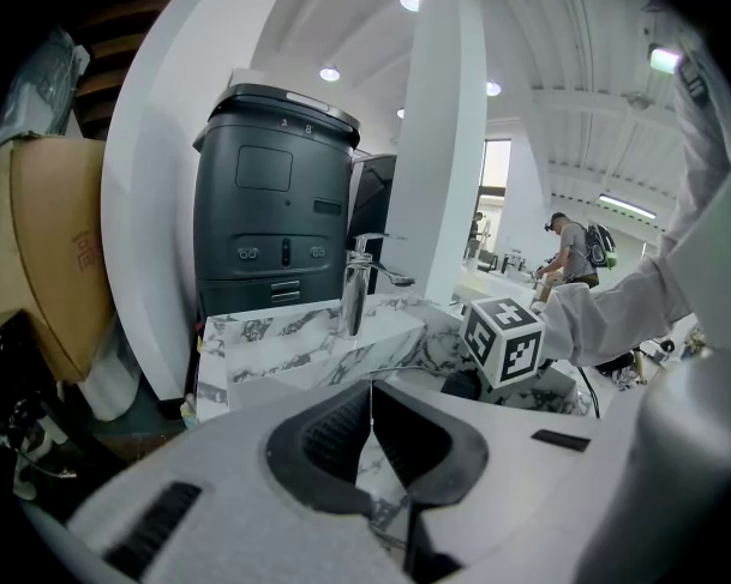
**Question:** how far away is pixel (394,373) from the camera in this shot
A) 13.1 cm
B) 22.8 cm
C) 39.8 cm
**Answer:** C)

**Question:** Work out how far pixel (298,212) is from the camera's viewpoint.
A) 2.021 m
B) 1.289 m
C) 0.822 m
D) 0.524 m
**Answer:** D)

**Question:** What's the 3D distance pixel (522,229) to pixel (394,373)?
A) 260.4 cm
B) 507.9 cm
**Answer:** B)

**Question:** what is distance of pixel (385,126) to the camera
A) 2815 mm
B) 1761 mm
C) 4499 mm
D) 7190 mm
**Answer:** C)

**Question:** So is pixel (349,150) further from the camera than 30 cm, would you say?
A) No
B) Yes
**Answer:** B)

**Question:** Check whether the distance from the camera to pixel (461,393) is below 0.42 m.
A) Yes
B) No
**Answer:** A)

